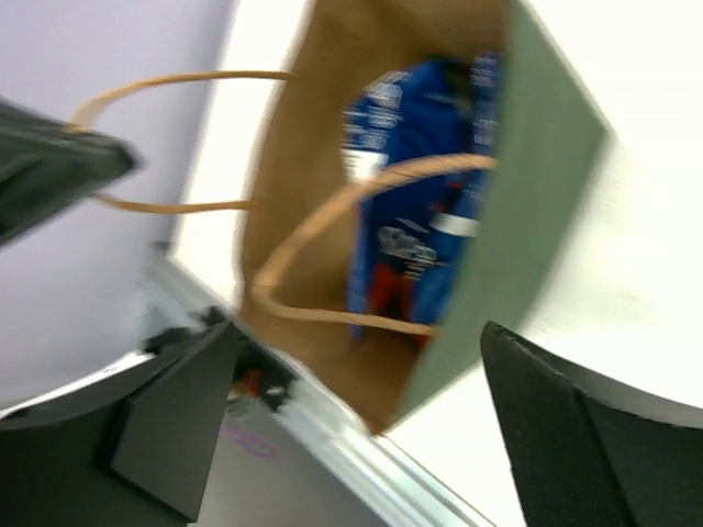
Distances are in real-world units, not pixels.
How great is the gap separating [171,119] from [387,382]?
65.0 cm

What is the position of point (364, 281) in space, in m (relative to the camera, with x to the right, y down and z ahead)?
(0.002, 0.006, 0.247)

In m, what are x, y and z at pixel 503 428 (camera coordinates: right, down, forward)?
(0.042, 0.047, 0.127)

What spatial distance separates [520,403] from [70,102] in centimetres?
70.2

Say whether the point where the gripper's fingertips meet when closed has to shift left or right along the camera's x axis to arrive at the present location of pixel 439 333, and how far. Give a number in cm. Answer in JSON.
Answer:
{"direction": "right", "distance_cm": 3.7}

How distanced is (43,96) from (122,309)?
38.2 centimetres

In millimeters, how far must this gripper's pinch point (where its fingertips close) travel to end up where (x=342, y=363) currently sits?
100

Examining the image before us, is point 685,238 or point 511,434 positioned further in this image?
point 685,238

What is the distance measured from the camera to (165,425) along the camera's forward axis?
9.6 centimetres

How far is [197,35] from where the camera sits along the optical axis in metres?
0.672

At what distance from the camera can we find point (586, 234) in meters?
0.386

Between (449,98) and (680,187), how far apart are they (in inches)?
9.36

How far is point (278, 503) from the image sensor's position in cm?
62.0

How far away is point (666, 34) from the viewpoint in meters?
0.348

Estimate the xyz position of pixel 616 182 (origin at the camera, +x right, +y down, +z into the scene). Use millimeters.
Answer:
(222, -76, 371)

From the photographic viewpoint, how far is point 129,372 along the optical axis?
0.320 feet

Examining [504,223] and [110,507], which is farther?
[504,223]

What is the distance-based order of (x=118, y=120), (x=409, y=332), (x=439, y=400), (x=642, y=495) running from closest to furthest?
1. (x=642, y=495)
2. (x=409, y=332)
3. (x=439, y=400)
4. (x=118, y=120)

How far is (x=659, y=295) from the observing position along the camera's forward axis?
35.6 centimetres

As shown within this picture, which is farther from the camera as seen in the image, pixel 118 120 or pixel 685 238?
pixel 118 120

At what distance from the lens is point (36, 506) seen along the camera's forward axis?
6.2 cm

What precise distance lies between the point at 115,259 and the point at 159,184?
0.150 metres

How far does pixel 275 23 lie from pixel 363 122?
17.56 inches

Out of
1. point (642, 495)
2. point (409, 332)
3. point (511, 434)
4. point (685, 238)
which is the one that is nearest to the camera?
point (642, 495)

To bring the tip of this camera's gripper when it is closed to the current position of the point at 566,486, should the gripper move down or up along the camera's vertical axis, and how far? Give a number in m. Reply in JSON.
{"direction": "down", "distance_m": 0.027}

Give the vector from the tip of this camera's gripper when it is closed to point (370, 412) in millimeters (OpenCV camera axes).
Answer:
(7, 53, 65)

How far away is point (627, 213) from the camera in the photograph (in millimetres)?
367
